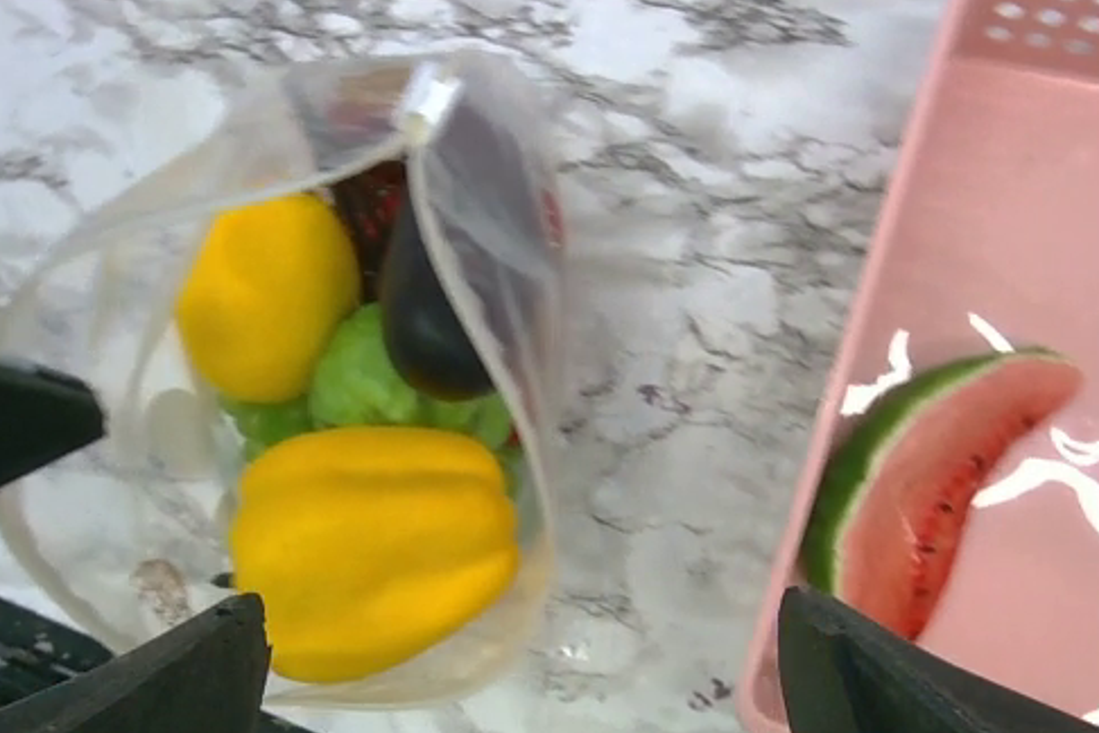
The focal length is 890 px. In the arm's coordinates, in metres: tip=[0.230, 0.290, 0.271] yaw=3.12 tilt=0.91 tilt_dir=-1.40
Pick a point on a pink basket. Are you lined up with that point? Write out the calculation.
Pink basket: pixel (1084, 202)
Where the gripper would land if lowered vertically: (685, 553)
Offset right in the image ≈ 0.163 m
Offset up in the image ≈ 0.141 m
Image right, in the arm's axes = (cos(yaw), sin(yaw)) = (cos(3.12), sin(3.12)) = (-1.000, 0.022)
Image up, in the arm's axes = (-sin(yaw), cos(yaw)) = (-0.022, -1.000)
Move = offset right × image right + offset up × image up = 0.163 × (-1.000, 0.022) + 0.141 × (-0.022, -1.000) = (-0.166, -0.137) m
New position = tip + move = (0.230, 0.290) + (-0.166, -0.137) = (0.064, 0.153) m
Distance to move = √((-0.166)² + (-0.137)²) = 0.215 m
Lined up (within 0.02 m)? 0.215 ≥ 0.02, so no
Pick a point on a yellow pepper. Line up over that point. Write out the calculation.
Yellow pepper: pixel (376, 535)
Where the gripper would land if lowered vertically: (685, 553)
Offset right in the image ≈ -0.073 m
Offset up in the image ≈ 0.012 m
Image right, in the arm's axes = (cos(yaw), sin(yaw)) = (cos(3.12), sin(3.12)) = (-1.000, 0.022)
Image up, in the arm's axes = (-sin(yaw), cos(yaw)) = (-0.022, -1.000)
Move = offset right × image right + offset up × image up = -0.073 × (-1.000, 0.022) + 0.012 × (-0.022, -1.000) = (0.073, -0.014) m
New position = tip + move = (0.230, 0.290) + (0.073, -0.014) = (0.303, 0.276) m
Distance to move = √(0.073² + (-0.014)²) = 0.074 m
Already lined up (within 0.02 m)? 0.074 ≥ 0.02, so no
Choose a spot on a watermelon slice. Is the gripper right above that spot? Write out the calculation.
Watermelon slice: pixel (898, 489)
Where the gripper would land if lowered vertically: (685, 553)
Offset right in the image ≈ 0.086 m
Offset up in the image ≈ 0.026 m
Image right, in the arm's axes = (cos(yaw), sin(yaw)) = (cos(3.12), sin(3.12)) = (-1.000, 0.022)
Image up, in the arm's axes = (-sin(yaw), cos(yaw)) = (-0.022, -1.000)
Move = offset right × image right + offset up × image up = 0.086 × (-1.000, 0.022) + 0.026 × (-0.022, -1.000) = (-0.087, -0.024) m
New position = tip + move = (0.230, 0.290) + (-0.087, -0.024) = (0.143, 0.266) m
Distance to move = √((-0.087)² + (-0.024)²) = 0.090 m
Lined up (within 0.02 m)? 0.090 ≥ 0.02, so no
